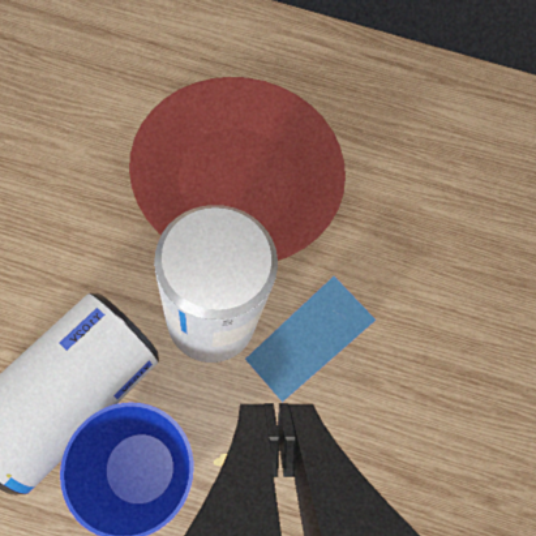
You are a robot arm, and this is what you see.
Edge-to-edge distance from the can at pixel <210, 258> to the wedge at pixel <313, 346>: 6 mm
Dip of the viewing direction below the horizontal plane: 67°
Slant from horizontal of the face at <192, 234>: 0°
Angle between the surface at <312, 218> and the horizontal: 30°
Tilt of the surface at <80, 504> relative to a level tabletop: 84°
